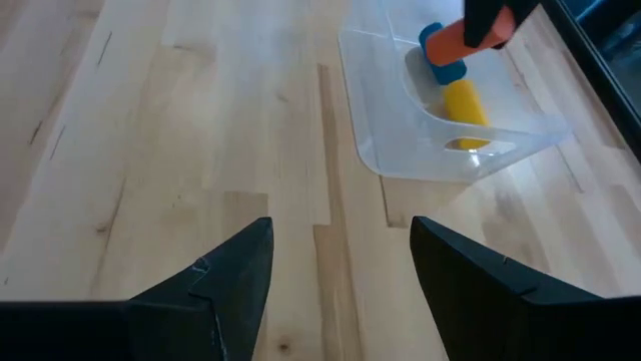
(1) Ranking the surface at (218, 338) and the surface at (144, 341) by distance from the camera, which comes out farther?
Solution: The surface at (218, 338).
(2) Ranking the surface at (24, 147) and the surface at (289, 26) by distance from the camera, which comes out farther?
Solution: The surface at (289, 26).
(3) Ranking the surface at (478, 230) and the surface at (260, 288) by distance from the camera, which comes out farther?
Solution: The surface at (478, 230).
(4) What is the depth value of the surface at (304, 230)? A rough figure will do. Say it as you would aloud.
Solution: Twenty-two centimetres.
